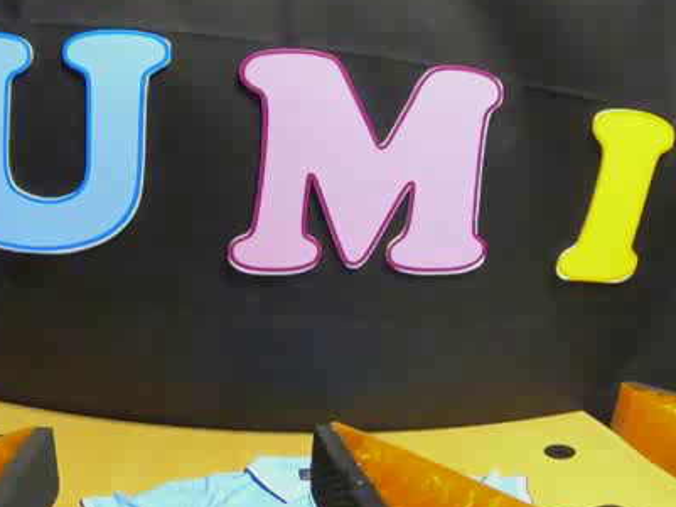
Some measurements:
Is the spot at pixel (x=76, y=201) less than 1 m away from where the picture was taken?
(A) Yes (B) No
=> A
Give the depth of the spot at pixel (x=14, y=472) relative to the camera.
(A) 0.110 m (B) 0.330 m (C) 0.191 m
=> A
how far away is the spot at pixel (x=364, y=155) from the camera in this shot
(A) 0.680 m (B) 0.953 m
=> A
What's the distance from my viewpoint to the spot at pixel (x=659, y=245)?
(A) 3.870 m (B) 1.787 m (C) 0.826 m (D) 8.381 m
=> C
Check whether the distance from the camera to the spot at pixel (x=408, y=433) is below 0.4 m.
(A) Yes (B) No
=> B
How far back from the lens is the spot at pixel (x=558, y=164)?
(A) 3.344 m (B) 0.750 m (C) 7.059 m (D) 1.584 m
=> B
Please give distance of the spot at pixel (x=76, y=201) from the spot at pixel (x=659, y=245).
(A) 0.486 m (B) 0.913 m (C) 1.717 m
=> B
